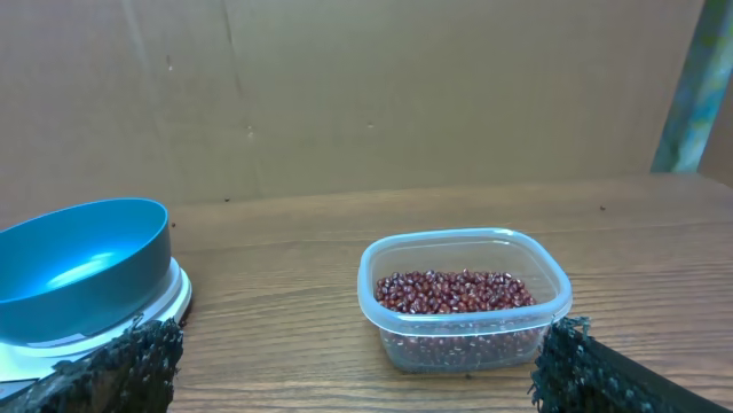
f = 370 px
For someone facing the lens head-on, which arm, right or left, could reach the blue bowl at pixel column 85, row 256 without crossing their body?
right
After a pan to centre the blue bowl at pixel column 85, row 256 that goes twice as far as needed, on which side of centre does the blue bowl at pixel column 85, row 256 end up, left or right?
right
